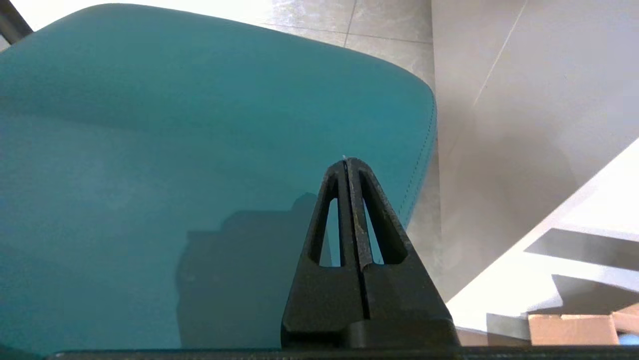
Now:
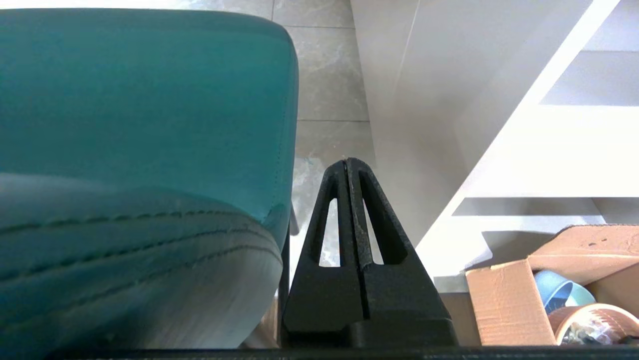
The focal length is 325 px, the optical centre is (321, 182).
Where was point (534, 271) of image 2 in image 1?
[619, 331]
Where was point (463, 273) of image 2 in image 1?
[525, 316]
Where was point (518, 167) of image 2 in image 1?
[625, 203]
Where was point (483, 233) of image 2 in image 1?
[553, 276]
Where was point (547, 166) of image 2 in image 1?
out of view
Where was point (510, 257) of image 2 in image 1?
[586, 309]
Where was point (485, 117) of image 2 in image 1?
[595, 139]
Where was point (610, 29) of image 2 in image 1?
out of view
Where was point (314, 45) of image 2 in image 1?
[388, 56]
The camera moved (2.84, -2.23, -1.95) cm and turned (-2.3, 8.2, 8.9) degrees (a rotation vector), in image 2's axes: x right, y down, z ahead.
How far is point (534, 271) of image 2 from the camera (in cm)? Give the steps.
Match in image 1: (619, 331)
Lens distortion: small
With the camera's turn undone = (619, 331) rotated by (2.3, -8.2, -8.9) degrees = (555, 262)
Shift in x = 555 - 534 = 21 px
Pixels from centre = 555 - 321 = 234 px
Depth = (focal length * move right - pixels from centre * move ahead) / shift = (325 * 2.84 - 234 * (-1.95)) / 21 = (923 - (-456.3)) / 21 = 1379.3 / 21 = 65.7 cm
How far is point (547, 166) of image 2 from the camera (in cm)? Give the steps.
Match in image 1: out of view, so can't triangulate
Depth by eye ≈ 45.6 cm
